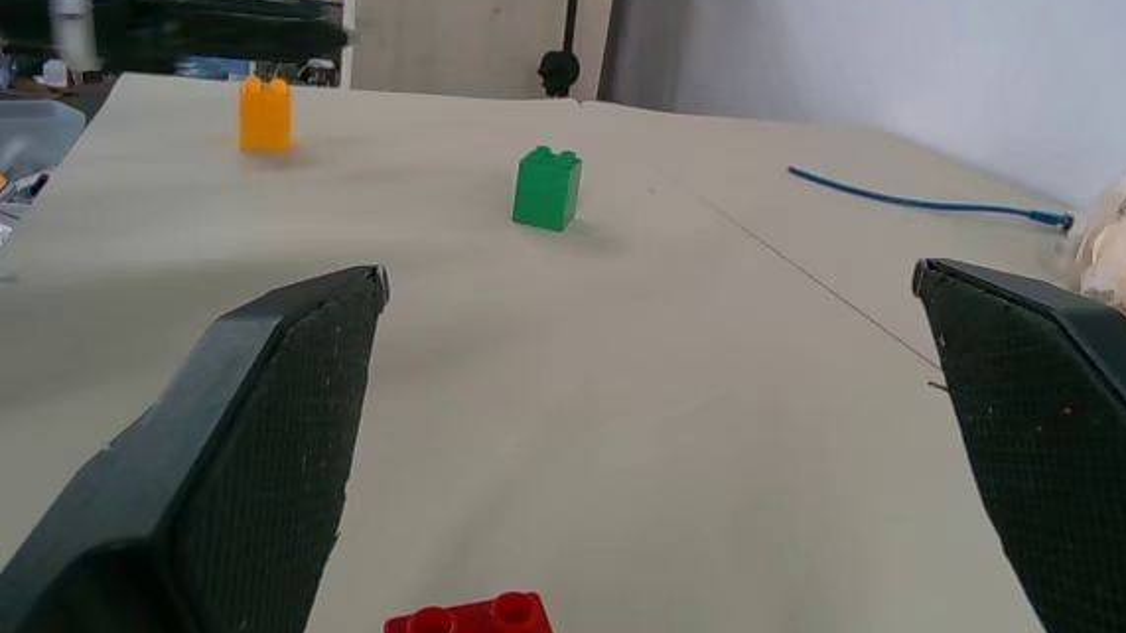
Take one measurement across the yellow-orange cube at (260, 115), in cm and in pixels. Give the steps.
True size: about 3.2 cm
Edges: (239, 115), (290, 115)
Size in pixels = 290 - 239 = 51 px
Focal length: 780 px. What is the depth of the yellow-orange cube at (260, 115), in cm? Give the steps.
Depth = focal length * true size / size in pixels = 780 * 3.2 / 51 = 48.9 cm
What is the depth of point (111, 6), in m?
0.296
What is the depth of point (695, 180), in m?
0.605
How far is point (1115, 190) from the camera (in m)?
0.506
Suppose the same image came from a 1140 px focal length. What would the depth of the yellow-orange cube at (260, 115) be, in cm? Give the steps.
Depth = focal length * true size / size in pixels = 1140 * 3.2 / 51 = 71.5 cm
